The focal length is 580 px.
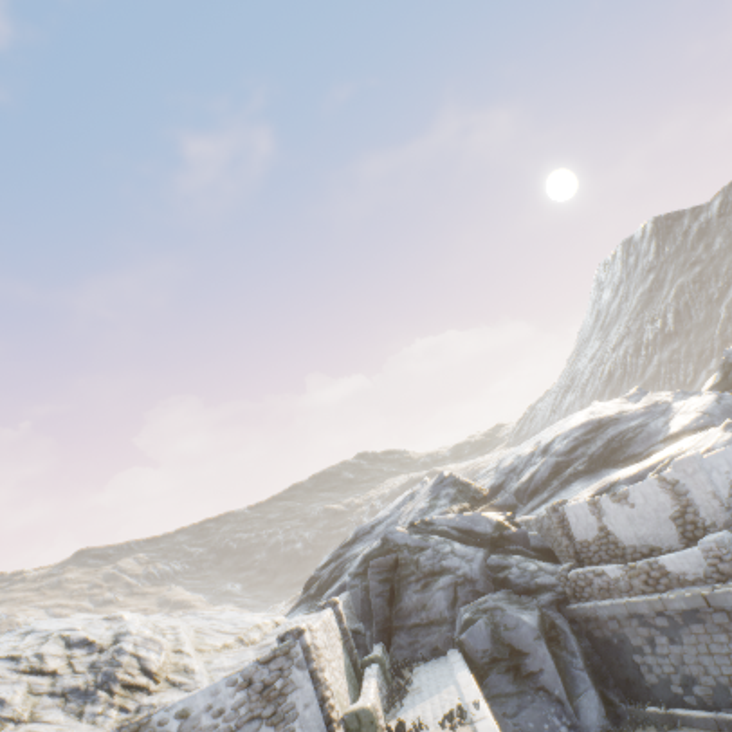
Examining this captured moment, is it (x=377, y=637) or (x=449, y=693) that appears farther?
(x=377, y=637)

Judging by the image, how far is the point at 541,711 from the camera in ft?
57.2

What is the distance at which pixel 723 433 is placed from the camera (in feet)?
68.8

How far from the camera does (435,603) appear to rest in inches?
832

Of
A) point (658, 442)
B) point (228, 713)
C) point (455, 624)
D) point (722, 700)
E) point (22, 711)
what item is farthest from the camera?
point (658, 442)

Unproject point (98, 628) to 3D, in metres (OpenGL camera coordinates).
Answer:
(-9.67, -9.65, -22.05)

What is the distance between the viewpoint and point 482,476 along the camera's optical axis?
3806 centimetres

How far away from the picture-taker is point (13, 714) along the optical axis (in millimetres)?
16253

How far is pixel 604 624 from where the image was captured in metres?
18.1

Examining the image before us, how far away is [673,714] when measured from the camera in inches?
614

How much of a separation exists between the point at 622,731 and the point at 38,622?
23.0 m

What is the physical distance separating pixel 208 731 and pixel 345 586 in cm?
1487

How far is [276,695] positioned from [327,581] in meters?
19.9

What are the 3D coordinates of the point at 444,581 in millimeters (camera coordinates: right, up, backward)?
(2966, -7917, -21064)

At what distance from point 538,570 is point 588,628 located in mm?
2675

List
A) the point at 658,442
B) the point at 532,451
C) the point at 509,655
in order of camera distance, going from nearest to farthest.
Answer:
1. the point at 509,655
2. the point at 658,442
3. the point at 532,451

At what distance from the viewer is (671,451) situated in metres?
25.2

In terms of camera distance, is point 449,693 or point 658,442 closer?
point 449,693

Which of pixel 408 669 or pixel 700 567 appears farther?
pixel 408 669

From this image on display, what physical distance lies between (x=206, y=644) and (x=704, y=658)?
17872 millimetres

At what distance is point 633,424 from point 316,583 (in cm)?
1974

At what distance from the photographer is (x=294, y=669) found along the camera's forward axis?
13.2m

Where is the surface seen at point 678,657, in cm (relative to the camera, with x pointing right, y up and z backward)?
(873, -811, -1558)
